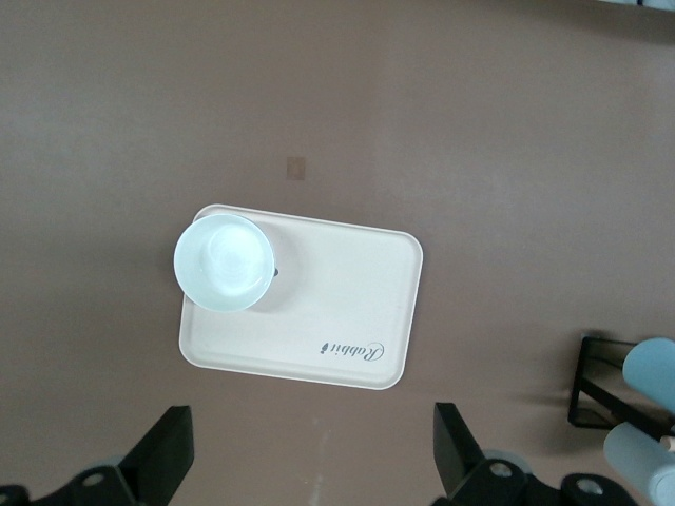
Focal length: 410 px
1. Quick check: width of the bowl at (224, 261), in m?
0.118 m
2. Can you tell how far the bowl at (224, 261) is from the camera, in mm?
527 mm
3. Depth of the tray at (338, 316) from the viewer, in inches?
22.1 in
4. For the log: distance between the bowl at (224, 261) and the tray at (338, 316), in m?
0.168 m
